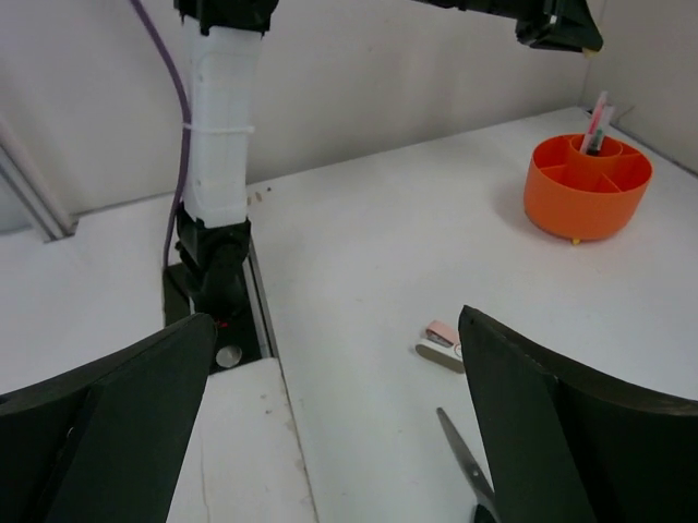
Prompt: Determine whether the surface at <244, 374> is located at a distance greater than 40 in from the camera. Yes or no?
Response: no

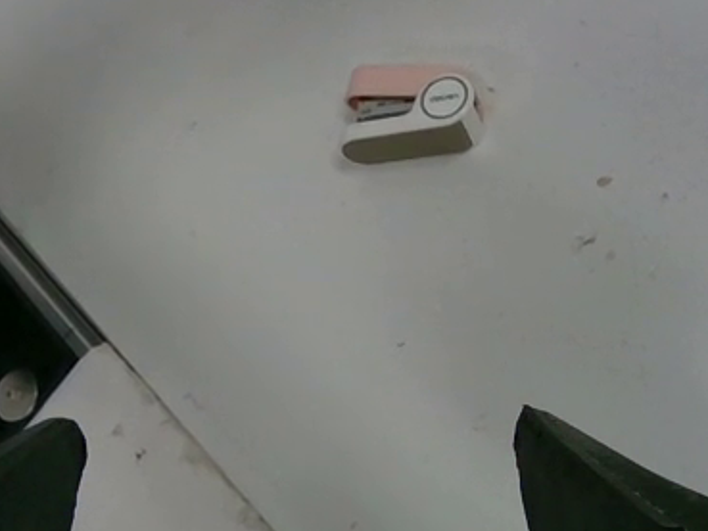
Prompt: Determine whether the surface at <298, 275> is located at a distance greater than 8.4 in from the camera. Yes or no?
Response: yes

